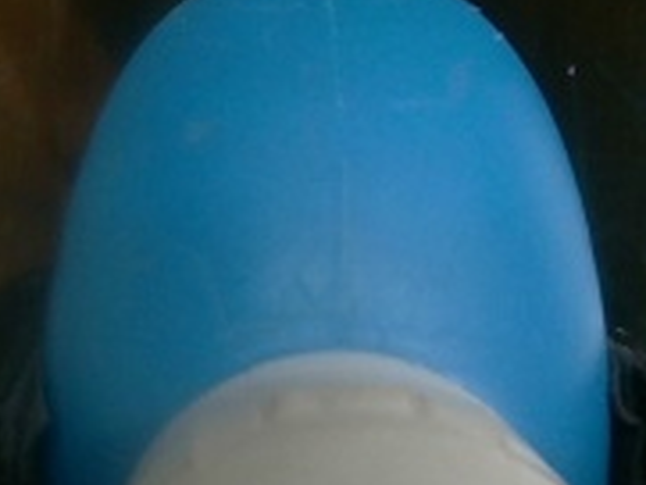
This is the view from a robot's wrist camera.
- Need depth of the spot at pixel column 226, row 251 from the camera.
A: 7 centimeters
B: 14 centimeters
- A: 7 centimeters
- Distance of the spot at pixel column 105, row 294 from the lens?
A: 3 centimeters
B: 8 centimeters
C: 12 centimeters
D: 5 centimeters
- B: 8 centimeters
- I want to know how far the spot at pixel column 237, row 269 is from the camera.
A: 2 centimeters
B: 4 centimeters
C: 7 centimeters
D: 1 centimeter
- C: 7 centimeters
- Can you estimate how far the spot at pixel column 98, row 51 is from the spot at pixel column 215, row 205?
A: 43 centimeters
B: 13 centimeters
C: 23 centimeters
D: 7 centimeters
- B: 13 centimeters
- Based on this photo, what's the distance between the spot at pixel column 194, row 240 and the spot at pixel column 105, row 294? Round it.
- 1 centimeter
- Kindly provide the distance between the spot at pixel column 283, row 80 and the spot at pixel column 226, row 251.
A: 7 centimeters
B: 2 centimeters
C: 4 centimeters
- B: 2 centimeters
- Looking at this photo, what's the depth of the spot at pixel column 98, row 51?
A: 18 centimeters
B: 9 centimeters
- A: 18 centimeters
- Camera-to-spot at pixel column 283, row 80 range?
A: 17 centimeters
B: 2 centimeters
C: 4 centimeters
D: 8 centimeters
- D: 8 centimeters
